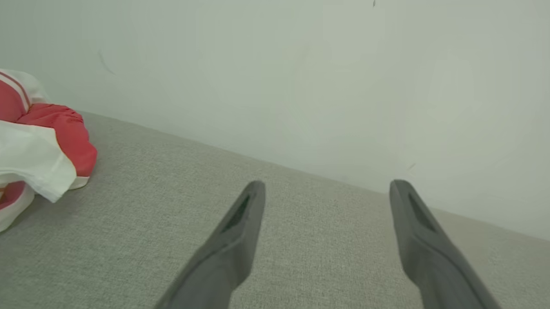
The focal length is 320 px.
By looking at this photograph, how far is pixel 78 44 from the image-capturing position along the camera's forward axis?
1.739 ft

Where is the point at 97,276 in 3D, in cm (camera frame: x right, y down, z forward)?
(-11.5, 8.0, 21.8)

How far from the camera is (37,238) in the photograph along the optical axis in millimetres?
234

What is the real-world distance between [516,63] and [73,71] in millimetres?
719

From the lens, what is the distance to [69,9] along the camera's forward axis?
1.676 ft

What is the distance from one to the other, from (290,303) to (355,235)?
115mm

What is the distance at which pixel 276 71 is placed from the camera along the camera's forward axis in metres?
0.516

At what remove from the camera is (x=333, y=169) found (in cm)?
57.1

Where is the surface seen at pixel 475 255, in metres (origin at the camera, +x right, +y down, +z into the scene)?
(0.234, 0.120, 0.338)

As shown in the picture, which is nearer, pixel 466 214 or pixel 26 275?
pixel 26 275

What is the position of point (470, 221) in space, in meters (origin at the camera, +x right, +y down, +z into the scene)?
(0.284, 0.099, 0.423)

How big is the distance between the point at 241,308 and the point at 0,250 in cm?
15.9

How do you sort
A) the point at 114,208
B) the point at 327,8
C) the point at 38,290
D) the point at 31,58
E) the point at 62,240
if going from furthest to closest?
the point at 31,58 → the point at 327,8 → the point at 114,208 → the point at 62,240 → the point at 38,290

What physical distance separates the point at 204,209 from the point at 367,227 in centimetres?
17.1

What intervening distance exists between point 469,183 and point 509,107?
15.4 cm

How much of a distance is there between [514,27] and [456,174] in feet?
0.868

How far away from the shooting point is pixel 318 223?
1.046ft

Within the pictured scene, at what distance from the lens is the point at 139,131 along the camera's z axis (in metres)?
0.417

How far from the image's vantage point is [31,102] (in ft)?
1.147

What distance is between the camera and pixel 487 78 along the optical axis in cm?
48.0

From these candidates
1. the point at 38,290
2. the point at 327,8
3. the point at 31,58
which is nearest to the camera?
the point at 38,290

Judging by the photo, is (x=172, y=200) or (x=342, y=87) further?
(x=342, y=87)

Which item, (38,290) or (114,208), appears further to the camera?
(114,208)
